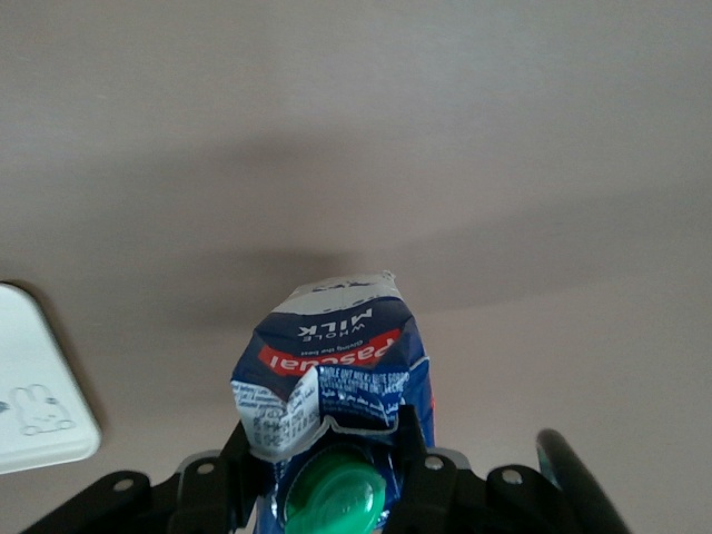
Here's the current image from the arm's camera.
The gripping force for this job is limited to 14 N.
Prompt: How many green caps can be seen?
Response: There is one green cap.

Prompt: Of pixel (245,369) and pixel (189,506), which lies nearer to the camera?
Response: Pixel (189,506)

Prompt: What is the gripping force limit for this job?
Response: The gripping force limit is 14 N.

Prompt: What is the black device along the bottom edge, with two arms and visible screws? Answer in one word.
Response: Gripper

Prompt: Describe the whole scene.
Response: A black gripper reaches in from the bottom of the view around a blue and white milk package with a green cap. A white object with a rabbit drawing on it sits at the left edge. The surface behind them is plain and greyish, with soft shadows across it.

Prompt: Range to pixel (416,234) (inches)?
Response: Around 16.2 inches

Prompt: I'd like the distance from the camera to pixel (335,63). Report lengths in inches.
Response: Around 14.0 inches

Prompt: Which object has the greater depth, pixel (375,324) or the milk near (334,373)?
Response: Pixel (375,324)

